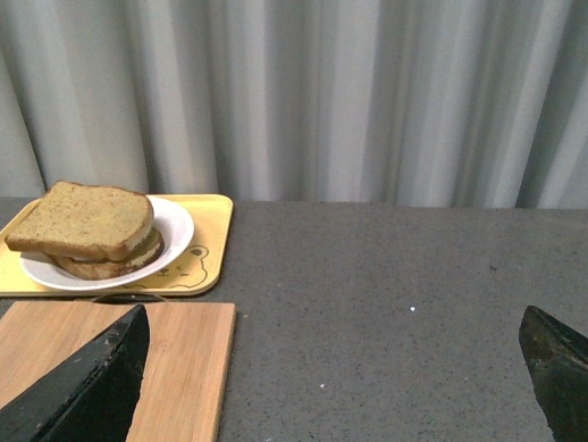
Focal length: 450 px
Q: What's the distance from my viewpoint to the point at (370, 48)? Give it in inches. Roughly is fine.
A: 24 inches
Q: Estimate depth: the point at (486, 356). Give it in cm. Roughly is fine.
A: 45 centimetres
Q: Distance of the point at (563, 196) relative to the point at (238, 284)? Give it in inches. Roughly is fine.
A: 20 inches
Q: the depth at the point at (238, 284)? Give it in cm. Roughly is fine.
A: 54 centimetres
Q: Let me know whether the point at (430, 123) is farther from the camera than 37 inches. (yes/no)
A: no
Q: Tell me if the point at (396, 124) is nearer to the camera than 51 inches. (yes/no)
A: yes
